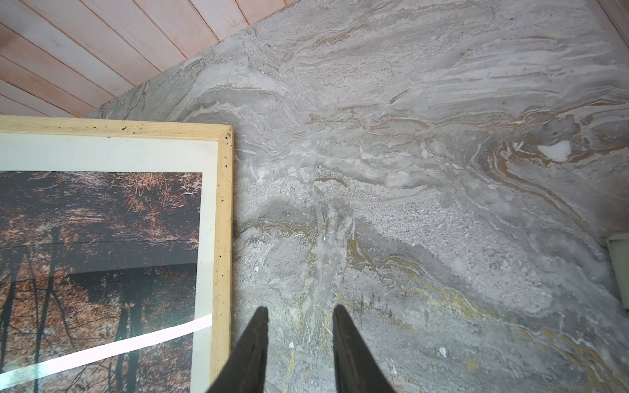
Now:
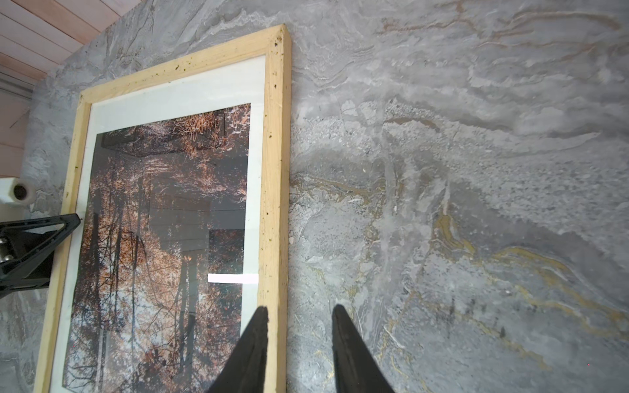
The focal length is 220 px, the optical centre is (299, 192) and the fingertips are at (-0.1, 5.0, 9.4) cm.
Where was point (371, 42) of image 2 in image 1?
[304, 128]
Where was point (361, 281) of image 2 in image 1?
[306, 292]
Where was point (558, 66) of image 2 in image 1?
[403, 148]
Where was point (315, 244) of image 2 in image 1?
[274, 270]
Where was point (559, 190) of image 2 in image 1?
[410, 219]
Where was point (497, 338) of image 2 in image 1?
[387, 318]
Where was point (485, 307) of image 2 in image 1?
[380, 298]
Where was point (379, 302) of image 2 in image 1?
[318, 306]
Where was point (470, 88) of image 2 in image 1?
[361, 159]
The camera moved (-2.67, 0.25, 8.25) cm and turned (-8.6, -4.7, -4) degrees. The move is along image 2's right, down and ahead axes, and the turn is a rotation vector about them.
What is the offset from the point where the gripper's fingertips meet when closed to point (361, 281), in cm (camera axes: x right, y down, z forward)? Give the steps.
Match in image 1: (306, 292)
Lens distortion: small
With the camera's turn undone = (306, 292) rotated by (8.6, 4.7, 4) degrees = (318, 256)
Parallax in x = 318 - 361 = -43 px
Pixels from centre = 318 - 299 = 19 px
Depth = (focal length * move right - pixels from centre * move ahead) / parallax = (220 * (-2.67) - 19 * 8.25) / (-43) = (-587.4 - 156.75) / (-43) = -744.15 / (-43) = 17.3 cm
Right of the camera ~ 4.9 cm
Down from the camera ~ 6.5 cm
From the fingertips = (right, down, depth) - fingertips = (4.9, 6.5, 17.3) - (-0.1, 5.0, 9.4) = (5.0, 1.5, 7.9) cm
Between the fingers? no
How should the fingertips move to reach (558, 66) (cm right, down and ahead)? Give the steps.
Match in image 1: (403, 148)
Lens distortion: small
With the camera's turn undone = (403, 148) rotated by (8.6, 4.7, 4) degrees = (435, 118)
Parallax in x = 435 - 558 = -123 px
Pixels from centre = 435 - 299 = 136 px
Depth = (focal length * move right - pixels from centre * move ahead) / parallax = (220 * (-2.67) - 136 * 8.25) / (-123) = (-587.4 - 1122) / (-123) = -1709.4 / (-123) = 13.9 cm
Right of the camera ~ 16.4 cm
Down from the camera ~ -7.4 cm
From the fingertips = (right, down, depth) - fingertips = (16.4, -7.4, 13.9) - (-0.1, 5.0, 9.4) = (16.5, -12.4, 4.5) cm
Between the fingers? no
